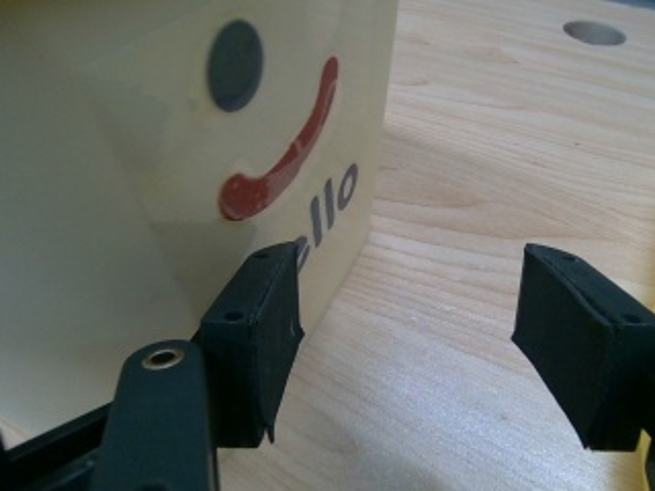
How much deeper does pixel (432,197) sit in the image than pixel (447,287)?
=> 0.036 m.
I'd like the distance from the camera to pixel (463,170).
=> 0.227 m.
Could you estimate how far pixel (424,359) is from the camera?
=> 0.157 m.
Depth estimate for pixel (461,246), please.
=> 0.193 m.
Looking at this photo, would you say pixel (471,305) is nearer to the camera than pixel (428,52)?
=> Yes.
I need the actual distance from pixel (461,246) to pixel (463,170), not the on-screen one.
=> 0.054 m.
